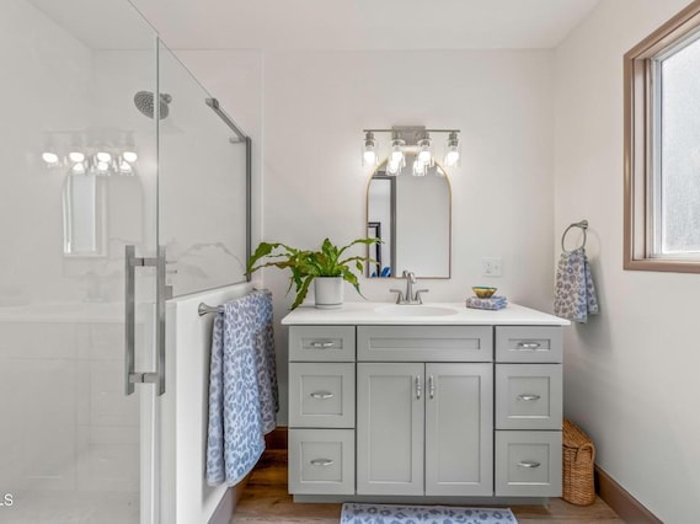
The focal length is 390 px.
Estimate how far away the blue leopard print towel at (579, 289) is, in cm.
187.5
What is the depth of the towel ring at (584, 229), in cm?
198.4
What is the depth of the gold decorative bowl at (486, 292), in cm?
211.5
